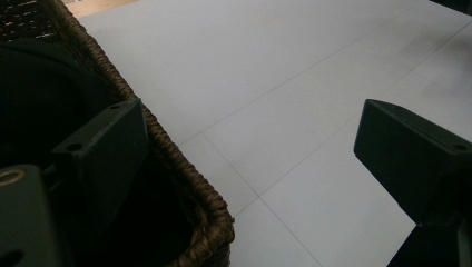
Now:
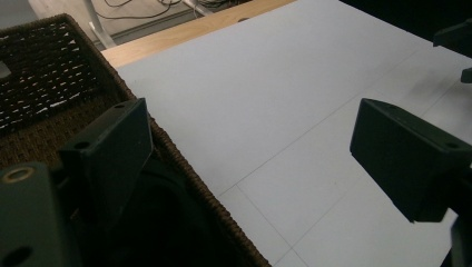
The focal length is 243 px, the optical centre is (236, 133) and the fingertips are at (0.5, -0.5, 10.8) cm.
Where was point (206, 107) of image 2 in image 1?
[176, 57]
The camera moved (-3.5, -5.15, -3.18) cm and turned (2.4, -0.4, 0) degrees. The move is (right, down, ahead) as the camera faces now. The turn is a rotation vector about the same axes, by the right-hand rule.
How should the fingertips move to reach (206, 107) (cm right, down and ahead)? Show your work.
Same point in image 1: (176, 57)
Lens distortion: small
Corrected for the turn = (176, 57) rotated by (-2.4, 0.4, 0) degrees = (179, 68)
Parallax in y = 68 − 107 = -39 px
Pixels from centre = 68 − 133 = -65 px
Depth = (focal length × move down − pixels from centre × move ahead) / parallax = (243 × (-5.15) − (-65) × (-3.18)) / (-39) = (-1251.45 − 206.7) / (-39) = -1458.15 / (-39) = 37.4 cm
Right of the camera = (x − centre x) × depth / focal length = (206 − 236) × 37.4 / 243 = -4.6 cm
Down from the camera = (y − centre y) × depth / focal length = (107 − 133) × 37.4 / 243 = -4.0 cm
Offset = (right, down, depth) − fingertips = (-4.6, -4.0, 37.4) − (0.5, -0.5, 10.8) = (-5.1, -3.5, 26.6) cm
Between the fingers? no
